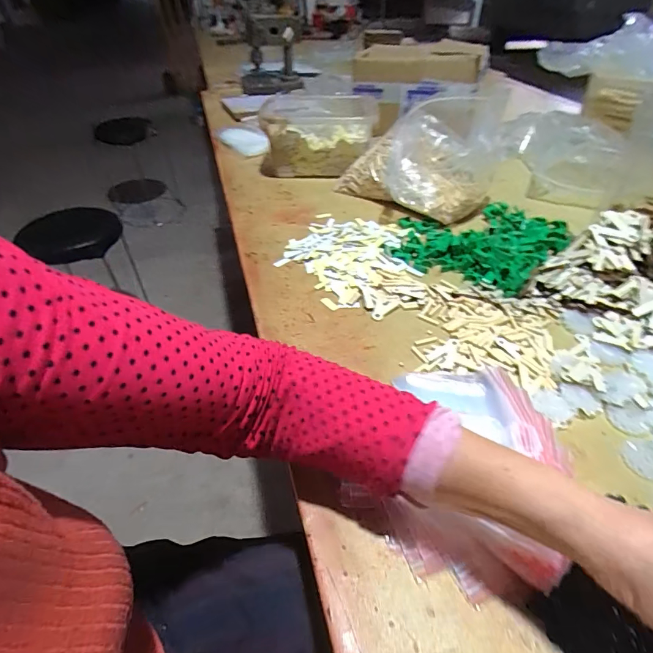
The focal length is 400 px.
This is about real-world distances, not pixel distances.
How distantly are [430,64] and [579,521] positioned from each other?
1030 millimetres

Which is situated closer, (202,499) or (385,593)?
(385,593)

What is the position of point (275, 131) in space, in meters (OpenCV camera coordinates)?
(-0.100, -0.377, 0.773)

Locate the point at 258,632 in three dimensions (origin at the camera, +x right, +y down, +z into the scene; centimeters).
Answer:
(-6.1, 27.6, 35.7)

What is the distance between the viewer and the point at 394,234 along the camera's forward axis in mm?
670

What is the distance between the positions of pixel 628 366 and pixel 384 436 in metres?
0.349

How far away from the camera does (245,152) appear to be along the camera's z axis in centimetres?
92.0

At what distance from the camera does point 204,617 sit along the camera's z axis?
358 mm

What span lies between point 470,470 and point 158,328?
214 millimetres

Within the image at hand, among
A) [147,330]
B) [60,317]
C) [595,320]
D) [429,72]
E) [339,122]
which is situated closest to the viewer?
[60,317]

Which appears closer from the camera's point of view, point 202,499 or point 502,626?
point 502,626

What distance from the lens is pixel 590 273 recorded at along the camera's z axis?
1.731 ft

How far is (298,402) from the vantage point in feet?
0.962

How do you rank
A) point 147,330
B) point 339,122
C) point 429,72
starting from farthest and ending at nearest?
point 429,72, point 339,122, point 147,330

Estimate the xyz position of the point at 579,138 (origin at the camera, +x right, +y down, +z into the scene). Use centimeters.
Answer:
(50.8, -37.7, 79.0)

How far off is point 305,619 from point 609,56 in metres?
1.146

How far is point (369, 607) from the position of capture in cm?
28.2

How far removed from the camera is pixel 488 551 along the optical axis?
30.0 centimetres

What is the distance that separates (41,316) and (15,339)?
0.051ft

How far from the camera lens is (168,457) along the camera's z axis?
1.096 meters

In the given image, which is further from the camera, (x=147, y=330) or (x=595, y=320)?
(x=595, y=320)

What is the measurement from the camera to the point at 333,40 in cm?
200.8

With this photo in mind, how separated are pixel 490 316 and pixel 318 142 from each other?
0.544 m
